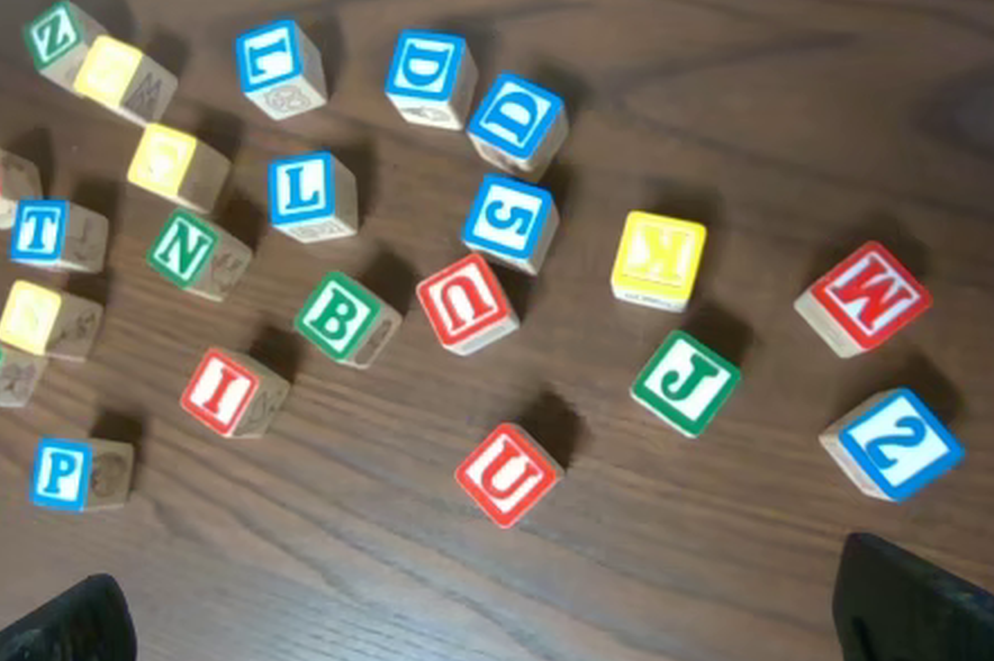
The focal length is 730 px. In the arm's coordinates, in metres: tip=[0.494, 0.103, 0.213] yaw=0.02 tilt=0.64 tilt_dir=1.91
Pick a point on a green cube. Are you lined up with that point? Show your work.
Green cube: at (687, 378)
Where the gripper would land, going straight down: (580, 524)
Gap right in the image: about 0.042 m
Gap up in the image: about 0.055 m
Image right, in the arm's axes = (cos(yaw), sin(yaw)) = (cos(0.02), sin(0.02)) = (1.000, 0.020)
Image up, in the arm's axes = (-sin(yaw), cos(yaw)) = (-0.020, 1.000)
Move = gap right * image right + gap up * image up = 0.042 * (1.000, 0.020) + 0.055 * (-0.020, 1.000) = (0.041, 0.056) m
New position = tip + move = (0.494, 0.103) + (0.041, 0.056) = (0.535, 0.159) m
Distance to move = sqrt(0.041^2 + 0.056^2) = 0.069 m
Lined up (within 0.02 m)? 0.069 >= 0.02, so no
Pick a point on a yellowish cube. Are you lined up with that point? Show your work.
Yellowish cube: at (662, 241)
Where the gripper would land, going straight down: (580, 524)
Gap right in the image: about 0.035 m
Gap up in the image: about 0.108 m
Image right, in the arm's axes = (cos(yaw), sin(yaw)) = (cos(0.02), sin(0.02)) = (1.000, 0.020)
Image up, in the arm's axes = (-sin(yaw), cos(yaw)) = (-0.020, 1.000)
Move = gap right * image right + gap up * image up = 0.035 * (1.000, 0.020) + 0.108 * (-0.020, 1.000) = (0.033, 0.109) m
New position = tip + move = (0.494, 0.103) + (0.033, 0.109) = (0.527, 0.212) m
Distance to move = sqrt(0.033^2 + 0.109^2) = 0.114 m
Lined up (within 0.02 m)? 0.114 >= 0.02, so no
